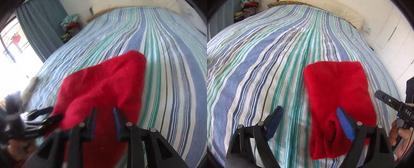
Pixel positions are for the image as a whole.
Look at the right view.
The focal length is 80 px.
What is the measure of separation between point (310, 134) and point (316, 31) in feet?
1.765

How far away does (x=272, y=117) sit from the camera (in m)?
0.080

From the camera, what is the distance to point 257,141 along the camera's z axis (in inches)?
1.67

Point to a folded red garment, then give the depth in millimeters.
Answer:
[337,93], 161 millimeters

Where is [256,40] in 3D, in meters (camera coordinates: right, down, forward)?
(-0.212, -0.181, 0.228)

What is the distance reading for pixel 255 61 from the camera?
0.560 feet

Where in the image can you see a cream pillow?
(336,11)

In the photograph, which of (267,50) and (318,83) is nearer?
(318,83)

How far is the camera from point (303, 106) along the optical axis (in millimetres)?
146

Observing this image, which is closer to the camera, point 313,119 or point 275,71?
point 313,119

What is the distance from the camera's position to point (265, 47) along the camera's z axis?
21.2 centimetres

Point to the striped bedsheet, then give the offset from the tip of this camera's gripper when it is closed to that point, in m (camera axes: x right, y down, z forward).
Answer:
(265, 64), offset (-0.110, -0.088, 0.044)

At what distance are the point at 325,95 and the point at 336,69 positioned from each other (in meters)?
0.088

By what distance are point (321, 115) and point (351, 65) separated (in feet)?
0.604

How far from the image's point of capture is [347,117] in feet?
0.274

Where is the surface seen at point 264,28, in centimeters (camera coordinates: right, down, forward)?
(-24.7, -32.0, 30.8)

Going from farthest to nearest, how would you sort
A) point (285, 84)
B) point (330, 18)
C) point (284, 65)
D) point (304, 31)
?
1. point (330, 18)
2. point (304, 31)
3. point (284, 65)
4. point (285, 84)

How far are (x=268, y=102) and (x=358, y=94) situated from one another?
0.619 ft

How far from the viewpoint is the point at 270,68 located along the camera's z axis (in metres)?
0.172

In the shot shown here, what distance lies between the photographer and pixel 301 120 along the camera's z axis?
129 millimetres
